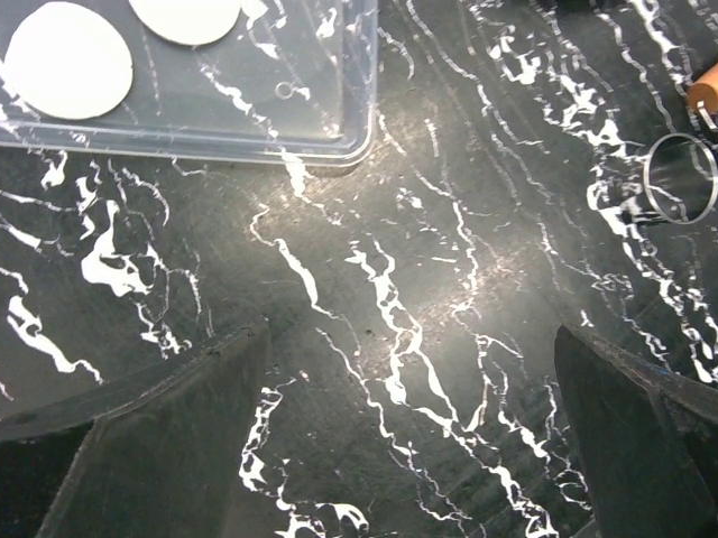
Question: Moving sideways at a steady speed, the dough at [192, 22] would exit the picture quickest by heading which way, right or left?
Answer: Left.

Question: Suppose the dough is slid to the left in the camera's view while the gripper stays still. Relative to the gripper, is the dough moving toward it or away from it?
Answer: Away from it.

